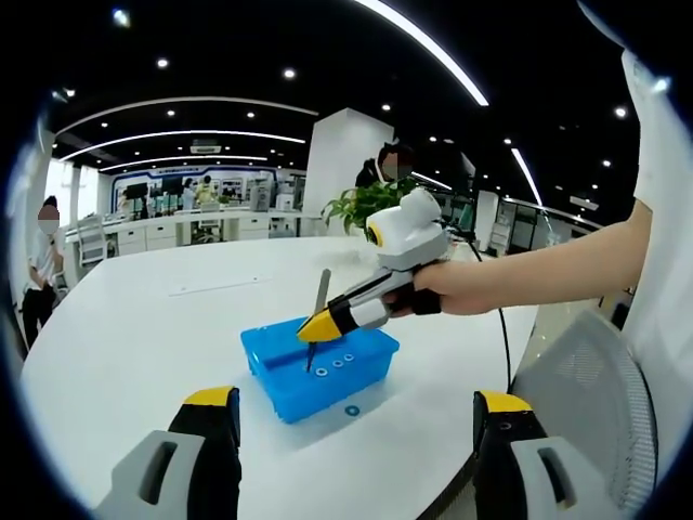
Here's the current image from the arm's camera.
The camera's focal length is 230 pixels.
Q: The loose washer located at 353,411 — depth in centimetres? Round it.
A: 23 cm
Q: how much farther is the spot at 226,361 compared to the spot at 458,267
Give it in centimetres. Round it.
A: 5 cm
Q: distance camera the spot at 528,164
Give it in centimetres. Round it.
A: 279 cm
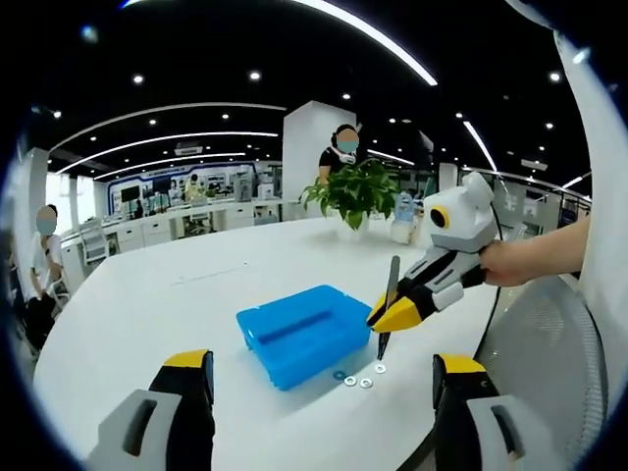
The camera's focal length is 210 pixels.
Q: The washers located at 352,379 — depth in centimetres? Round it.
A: 23 cm
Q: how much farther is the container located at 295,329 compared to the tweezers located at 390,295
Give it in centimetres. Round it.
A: 11 cm
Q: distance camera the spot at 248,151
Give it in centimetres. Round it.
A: 472 cm
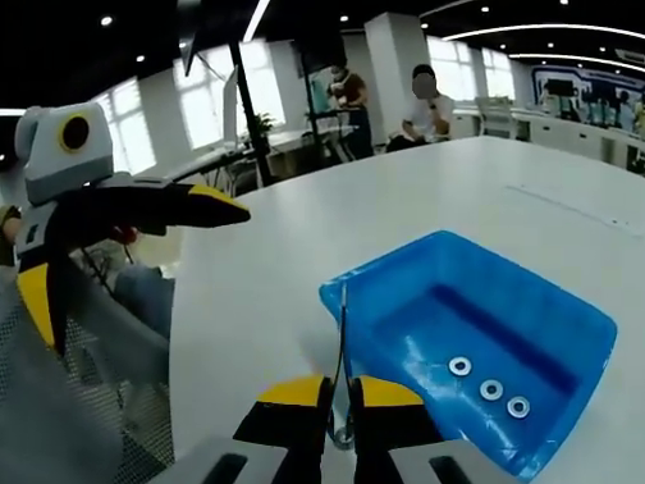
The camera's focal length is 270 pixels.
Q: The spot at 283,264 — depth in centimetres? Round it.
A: 33 cm
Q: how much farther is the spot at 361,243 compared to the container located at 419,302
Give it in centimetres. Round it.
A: 12 cm
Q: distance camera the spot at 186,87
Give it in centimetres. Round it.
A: 328 cm
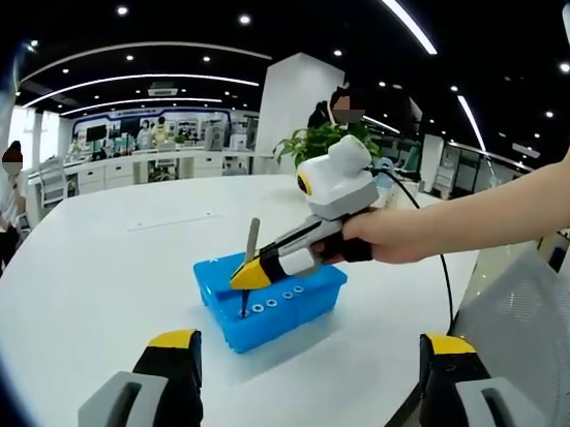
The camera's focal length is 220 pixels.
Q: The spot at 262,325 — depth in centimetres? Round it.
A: 20 cm
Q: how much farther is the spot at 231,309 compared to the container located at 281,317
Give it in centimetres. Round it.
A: 5 cm
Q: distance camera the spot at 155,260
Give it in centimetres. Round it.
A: 35 cm
